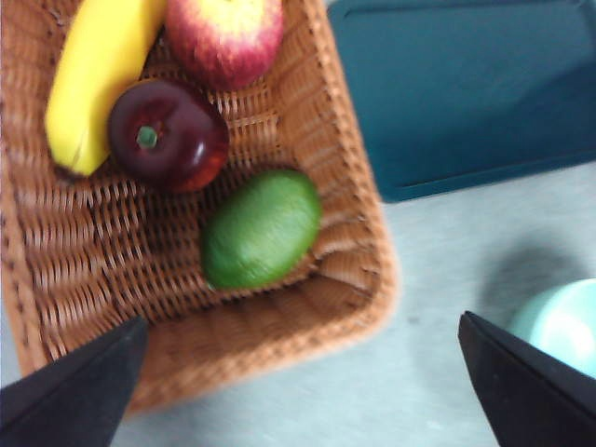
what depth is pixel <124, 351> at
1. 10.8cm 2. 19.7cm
1
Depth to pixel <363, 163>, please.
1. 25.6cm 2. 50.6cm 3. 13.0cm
1
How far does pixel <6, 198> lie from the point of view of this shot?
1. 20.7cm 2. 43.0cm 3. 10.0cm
1
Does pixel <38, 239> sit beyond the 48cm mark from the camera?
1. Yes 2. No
2
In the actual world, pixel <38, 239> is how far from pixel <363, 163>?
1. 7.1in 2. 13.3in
1
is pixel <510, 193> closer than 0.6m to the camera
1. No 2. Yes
2
